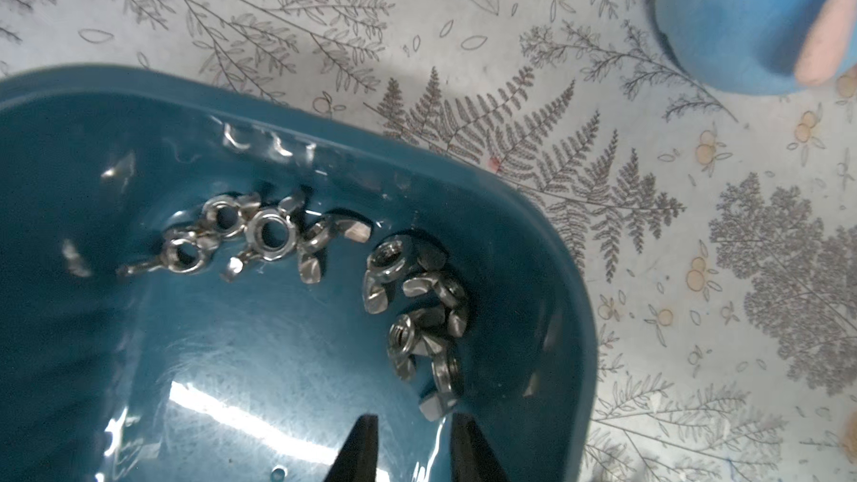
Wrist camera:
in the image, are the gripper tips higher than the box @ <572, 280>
no
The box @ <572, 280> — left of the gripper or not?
no
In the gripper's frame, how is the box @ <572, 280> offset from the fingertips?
right 0.039 m; up 0.045 m; forward 0.007 m
